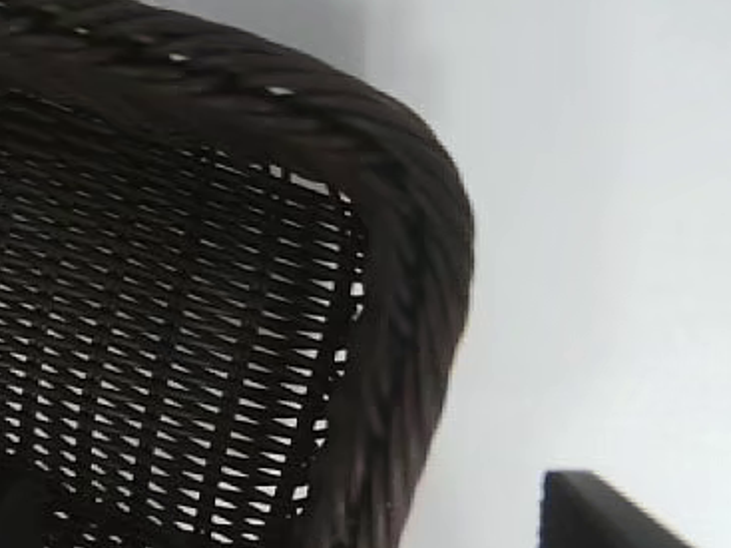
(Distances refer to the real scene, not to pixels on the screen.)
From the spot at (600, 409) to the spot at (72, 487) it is 17.9 cm.
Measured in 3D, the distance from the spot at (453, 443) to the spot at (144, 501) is 10.7 cm.
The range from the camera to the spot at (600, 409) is 34.4 cm.
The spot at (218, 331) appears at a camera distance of 33.8 cm.
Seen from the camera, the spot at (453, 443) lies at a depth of 35.2 cm.
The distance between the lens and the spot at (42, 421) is 34.7 cm.
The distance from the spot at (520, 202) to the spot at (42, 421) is 18.0 cm.
